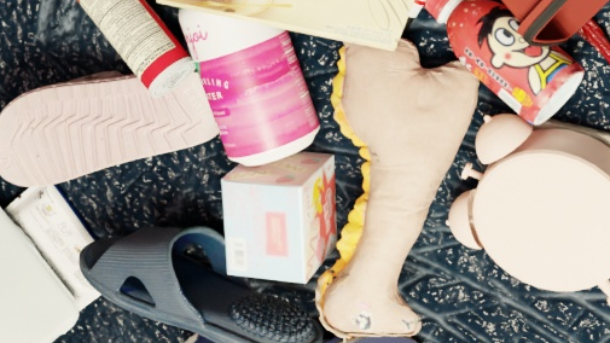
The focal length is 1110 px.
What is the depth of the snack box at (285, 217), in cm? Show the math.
Edges: (301, 152), (301, 284)
Physical size ≈ 12.0 cm
Size in pixels = 284 - 152 = 132 px
Depth = focal length × physical size / size in pixels = 1110 × 12.0 / 132 = 100.9 cm
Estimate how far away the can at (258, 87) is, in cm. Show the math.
Edges: (206, 10), (262, 165)
Physical size ≈ 14.7 cm
Size in pixels = √((262 - 206)² + (165 - 10)²) = 165 px
Depth = focal length × physical size / size in pixels = 1110 × 14.7 / 165 = 98.9 cm
